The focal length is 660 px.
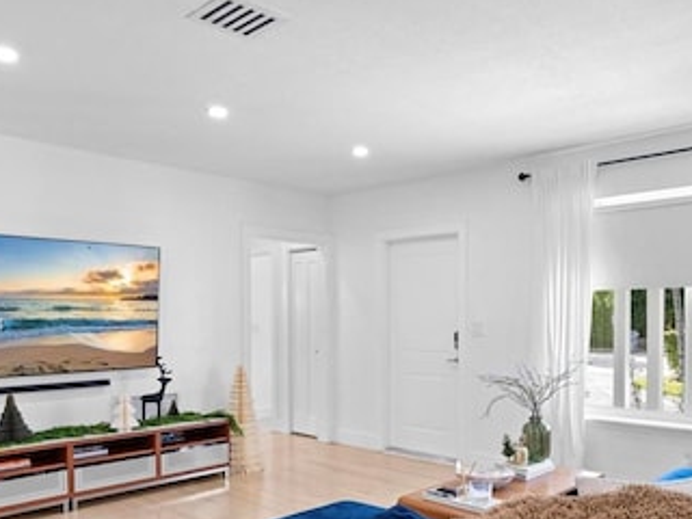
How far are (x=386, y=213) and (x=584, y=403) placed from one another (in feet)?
8.60

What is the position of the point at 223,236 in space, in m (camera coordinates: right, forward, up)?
(-1.02, 5.89, 0.17)

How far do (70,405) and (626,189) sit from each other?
425cm

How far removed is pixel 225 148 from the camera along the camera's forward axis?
5063mm

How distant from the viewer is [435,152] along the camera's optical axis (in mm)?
5054

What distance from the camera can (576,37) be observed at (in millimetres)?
2975

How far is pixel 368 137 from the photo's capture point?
15.3 ft

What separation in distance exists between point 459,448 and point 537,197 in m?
2.19

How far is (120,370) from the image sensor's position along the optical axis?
16.9 feet

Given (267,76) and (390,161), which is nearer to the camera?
(267,76)

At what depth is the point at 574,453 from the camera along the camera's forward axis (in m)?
4.53

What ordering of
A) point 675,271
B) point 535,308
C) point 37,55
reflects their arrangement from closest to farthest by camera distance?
point 37,55
point 675,271
point 535,308

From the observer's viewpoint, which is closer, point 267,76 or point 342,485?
point 267,76

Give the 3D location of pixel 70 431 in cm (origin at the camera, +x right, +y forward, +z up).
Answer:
(-183, 457, -117)

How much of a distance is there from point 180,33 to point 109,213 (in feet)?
8.18

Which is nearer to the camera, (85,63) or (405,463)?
(85,63)

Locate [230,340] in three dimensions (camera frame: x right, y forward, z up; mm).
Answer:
(-972, 5798, -717)

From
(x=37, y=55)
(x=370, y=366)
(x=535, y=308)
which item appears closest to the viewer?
(x=37, y=55)

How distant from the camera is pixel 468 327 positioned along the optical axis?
5.44 metres

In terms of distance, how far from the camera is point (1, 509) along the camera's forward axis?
410 cm

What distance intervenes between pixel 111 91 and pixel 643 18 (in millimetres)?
2763

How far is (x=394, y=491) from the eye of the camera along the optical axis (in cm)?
464

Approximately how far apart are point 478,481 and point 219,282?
3404 mm
